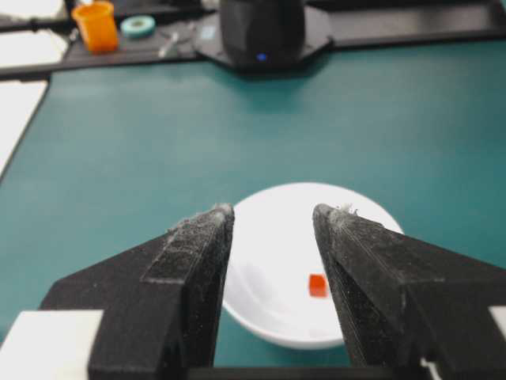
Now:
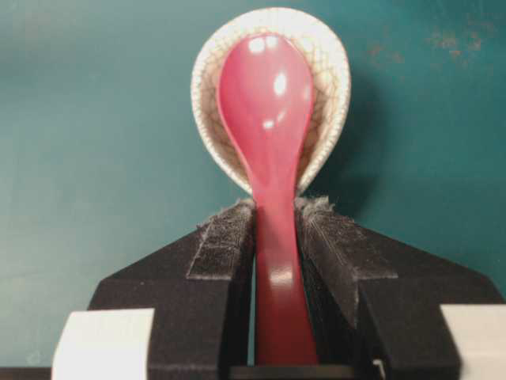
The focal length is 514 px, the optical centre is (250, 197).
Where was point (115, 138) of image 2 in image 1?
out of view
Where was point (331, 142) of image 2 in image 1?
out of view
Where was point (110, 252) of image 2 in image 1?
out of view
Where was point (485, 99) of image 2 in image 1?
out of view
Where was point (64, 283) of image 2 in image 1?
out of view
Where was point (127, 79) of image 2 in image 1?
out of view
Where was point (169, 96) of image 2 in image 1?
out of view
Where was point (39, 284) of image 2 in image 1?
out of view
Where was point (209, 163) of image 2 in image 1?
out of view
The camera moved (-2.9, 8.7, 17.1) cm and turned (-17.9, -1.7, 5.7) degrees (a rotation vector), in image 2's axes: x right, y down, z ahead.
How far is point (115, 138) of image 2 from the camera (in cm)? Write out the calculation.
In image 1: out of view, so can't triangulate
Depth by eye ~ 23.3 cm
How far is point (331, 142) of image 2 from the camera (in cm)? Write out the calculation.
In image 1: out of view, so can't triangulate
Depth by eye ~ 18.6 cm
